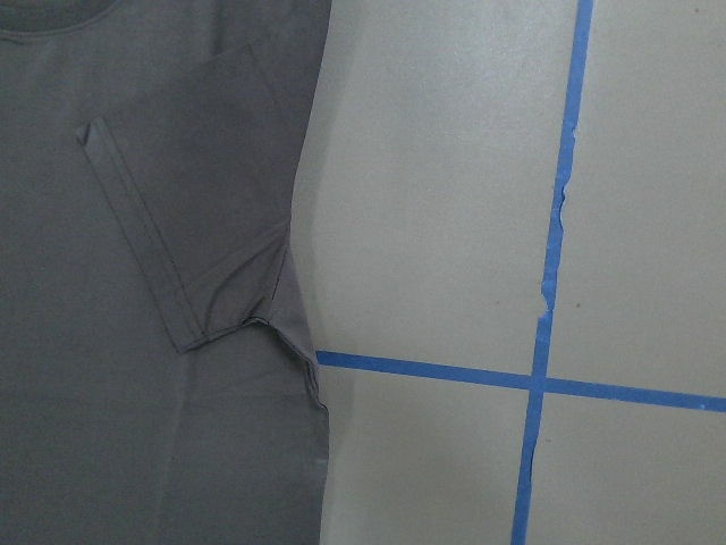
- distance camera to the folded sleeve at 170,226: 0.367 m
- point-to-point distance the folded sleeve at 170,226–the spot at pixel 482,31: 0.255 m
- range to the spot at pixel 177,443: 0.366 m
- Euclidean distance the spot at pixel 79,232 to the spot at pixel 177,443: 0.164 m
